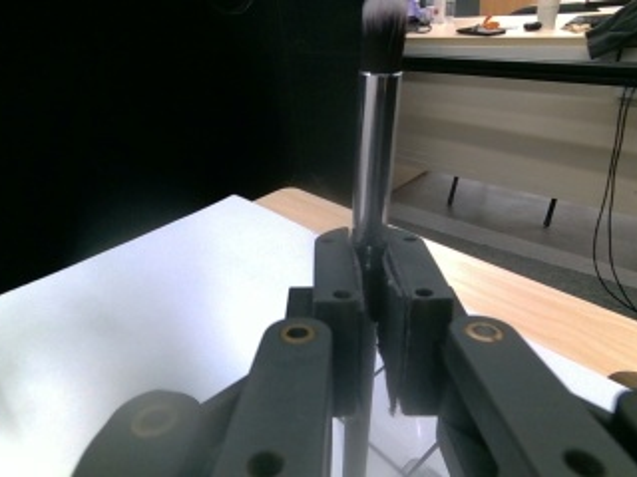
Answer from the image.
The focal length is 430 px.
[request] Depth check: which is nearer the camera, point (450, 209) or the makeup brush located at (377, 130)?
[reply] The makeup brush located at (377, 130) is closest.
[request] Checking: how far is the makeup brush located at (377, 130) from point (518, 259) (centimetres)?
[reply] Close to 165.0cm.
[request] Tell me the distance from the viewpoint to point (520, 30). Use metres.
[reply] About 1.336m.
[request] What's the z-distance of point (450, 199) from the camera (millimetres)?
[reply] Depth: 2003mm.
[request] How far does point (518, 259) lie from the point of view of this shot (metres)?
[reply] About 1.567m from the camera.
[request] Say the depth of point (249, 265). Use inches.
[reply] Its depth is about 19.4in.
